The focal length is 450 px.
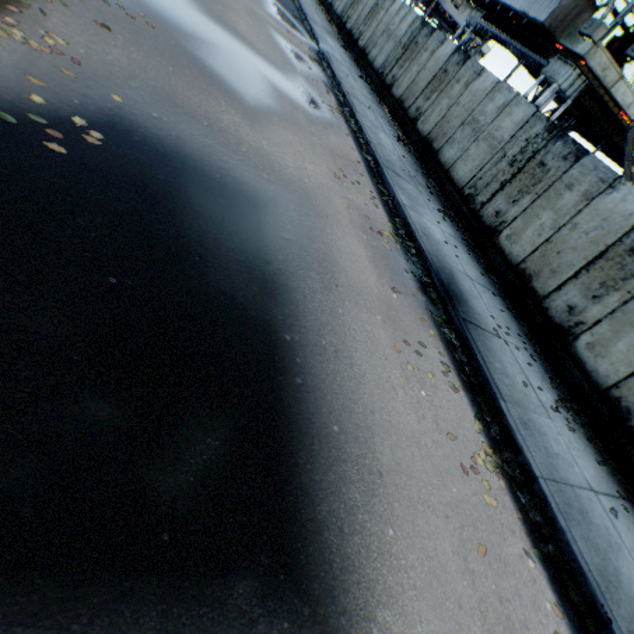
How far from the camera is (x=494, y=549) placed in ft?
14.6

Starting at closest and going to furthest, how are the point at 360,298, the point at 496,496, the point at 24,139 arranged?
the point at 24,139
the point at 496,496
the point at 360,298

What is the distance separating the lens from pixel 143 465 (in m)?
2.93

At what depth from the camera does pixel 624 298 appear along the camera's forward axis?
322 inches

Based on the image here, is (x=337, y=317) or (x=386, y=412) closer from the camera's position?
(x=386, y=412)

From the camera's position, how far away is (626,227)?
28.2ft

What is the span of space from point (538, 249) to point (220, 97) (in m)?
7.60

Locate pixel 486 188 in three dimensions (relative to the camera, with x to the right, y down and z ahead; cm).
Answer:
(481, -365, 1223)

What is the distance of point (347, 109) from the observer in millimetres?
14281

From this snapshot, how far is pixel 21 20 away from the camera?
5.61m

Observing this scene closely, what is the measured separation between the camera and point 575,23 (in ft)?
58.7

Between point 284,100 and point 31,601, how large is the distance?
10.5 metres

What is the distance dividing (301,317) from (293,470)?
1.91 metres

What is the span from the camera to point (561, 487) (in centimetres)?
575

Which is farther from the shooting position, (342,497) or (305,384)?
(305,384)

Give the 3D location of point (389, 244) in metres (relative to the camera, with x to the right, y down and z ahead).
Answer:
(1.42, -1.40, 8.46)

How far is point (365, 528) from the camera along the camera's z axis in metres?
3.65

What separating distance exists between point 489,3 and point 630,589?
2586 centimetres

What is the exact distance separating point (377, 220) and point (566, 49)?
15896 millimetres

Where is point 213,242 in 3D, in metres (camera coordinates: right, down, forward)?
(-1.11, -0.82, 4.98)

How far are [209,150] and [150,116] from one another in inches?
32.4

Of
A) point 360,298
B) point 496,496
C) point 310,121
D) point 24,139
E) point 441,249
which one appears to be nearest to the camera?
point 24,139

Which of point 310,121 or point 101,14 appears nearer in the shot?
point 101,14
